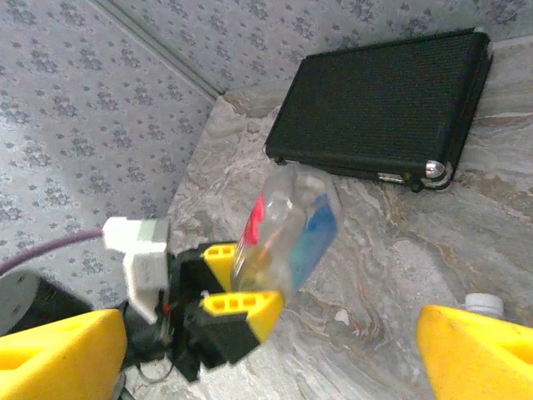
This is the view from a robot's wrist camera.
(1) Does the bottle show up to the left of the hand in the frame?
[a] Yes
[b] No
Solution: b
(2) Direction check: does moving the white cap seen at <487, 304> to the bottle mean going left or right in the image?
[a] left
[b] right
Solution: a
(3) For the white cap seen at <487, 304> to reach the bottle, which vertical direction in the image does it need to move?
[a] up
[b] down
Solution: a
